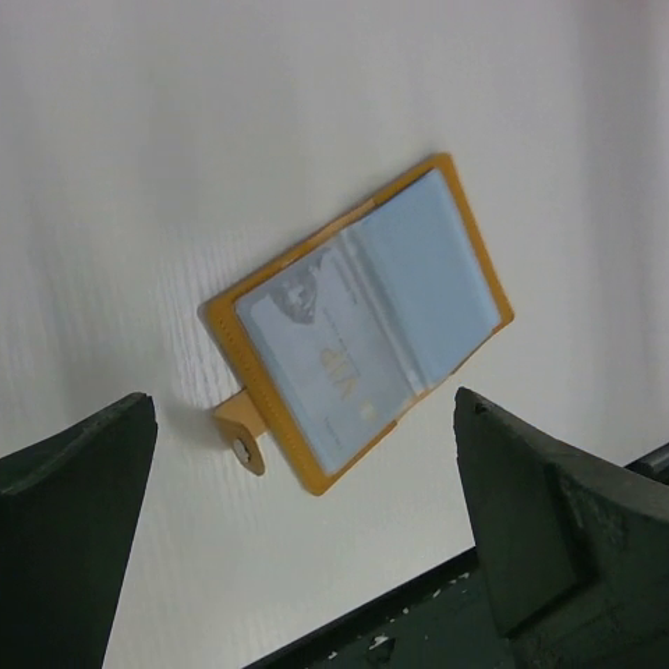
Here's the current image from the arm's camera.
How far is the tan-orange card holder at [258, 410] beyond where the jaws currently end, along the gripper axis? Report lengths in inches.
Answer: 2in.
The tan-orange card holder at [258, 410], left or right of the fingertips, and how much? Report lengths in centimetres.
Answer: 2cm left.
